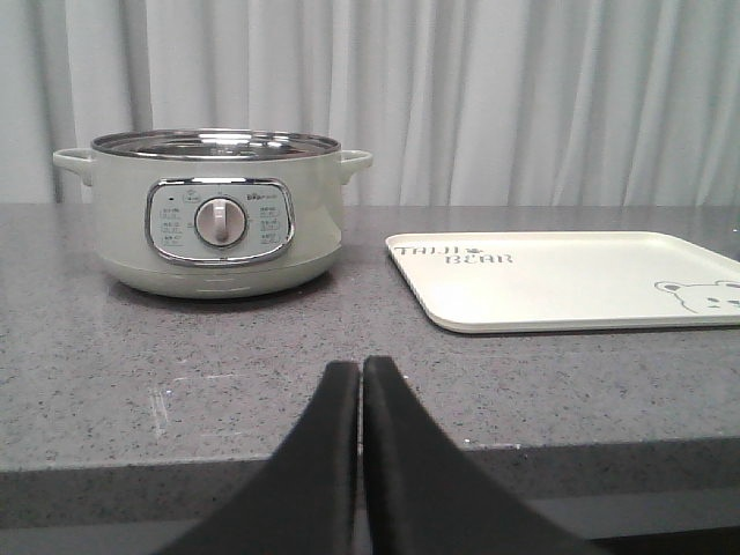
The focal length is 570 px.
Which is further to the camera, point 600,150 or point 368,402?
point 600,150

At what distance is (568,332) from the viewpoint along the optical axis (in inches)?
18.95

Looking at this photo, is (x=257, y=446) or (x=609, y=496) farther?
(x=609, y=496)

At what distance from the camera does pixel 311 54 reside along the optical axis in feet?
2.92

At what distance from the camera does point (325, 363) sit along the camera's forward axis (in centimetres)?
41.9

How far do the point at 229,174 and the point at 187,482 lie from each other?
24.5cm

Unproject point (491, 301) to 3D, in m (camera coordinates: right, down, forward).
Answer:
(0.126, 0.045, 0.533)

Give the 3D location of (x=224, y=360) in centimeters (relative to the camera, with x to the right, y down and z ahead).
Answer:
(-9.7, 7.9, 41.9)

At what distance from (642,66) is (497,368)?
73.5cm

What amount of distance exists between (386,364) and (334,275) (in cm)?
49.4

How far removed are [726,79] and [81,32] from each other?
3.337 ft

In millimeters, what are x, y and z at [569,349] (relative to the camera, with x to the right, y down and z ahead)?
(167, 76, 450)

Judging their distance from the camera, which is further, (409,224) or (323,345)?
(409,224)

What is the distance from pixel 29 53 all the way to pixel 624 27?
2.986ft

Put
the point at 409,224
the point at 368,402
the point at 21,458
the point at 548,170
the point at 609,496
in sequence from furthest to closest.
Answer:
the point at 548,170
the point at 409,224
the point at 609,496
the point at 21,458
the point at 368,402

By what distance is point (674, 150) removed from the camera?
0.99 meters

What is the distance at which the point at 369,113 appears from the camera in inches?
36.24

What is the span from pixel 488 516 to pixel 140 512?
308 millimetres

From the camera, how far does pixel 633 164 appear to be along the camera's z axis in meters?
0.98

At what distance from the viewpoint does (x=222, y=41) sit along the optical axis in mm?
874

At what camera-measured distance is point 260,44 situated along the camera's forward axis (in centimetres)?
84.9

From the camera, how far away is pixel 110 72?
2.792 feet

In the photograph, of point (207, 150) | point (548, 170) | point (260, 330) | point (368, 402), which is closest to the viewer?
point (368, 402)
